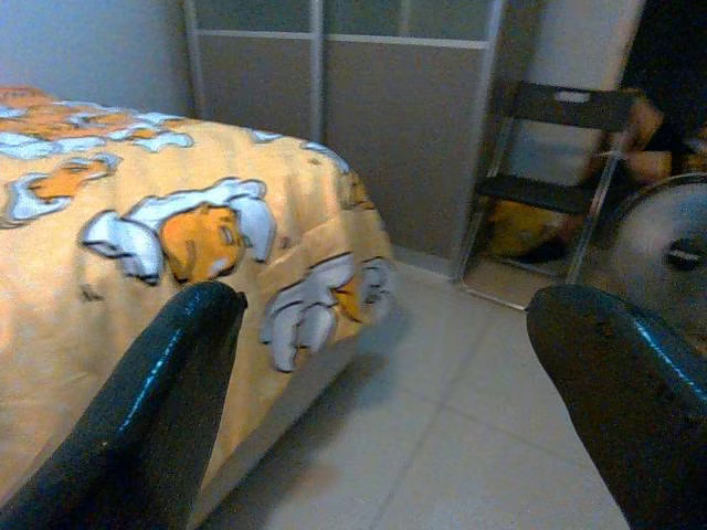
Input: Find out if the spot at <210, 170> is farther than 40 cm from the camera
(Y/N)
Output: Y.
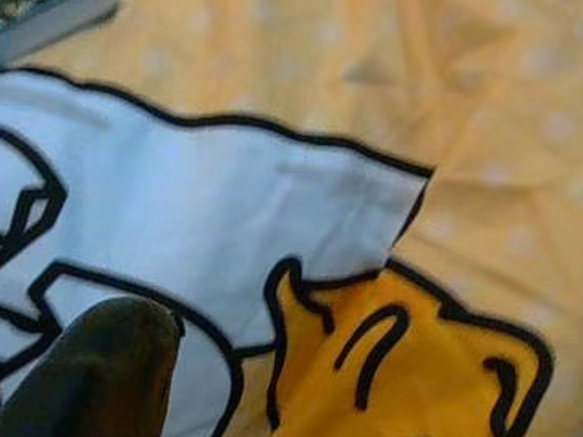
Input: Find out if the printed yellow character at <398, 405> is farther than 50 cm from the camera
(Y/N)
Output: N.
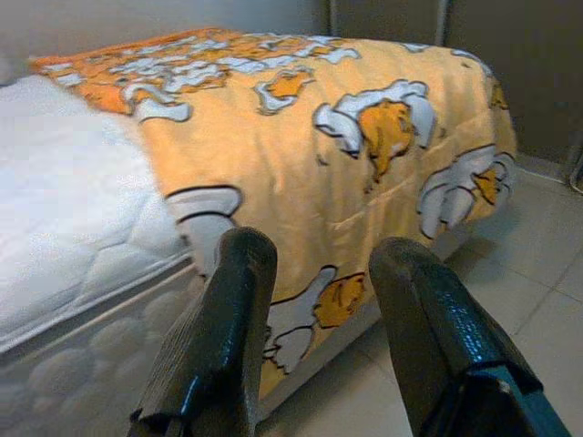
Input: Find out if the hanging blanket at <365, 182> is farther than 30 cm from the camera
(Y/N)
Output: Y.
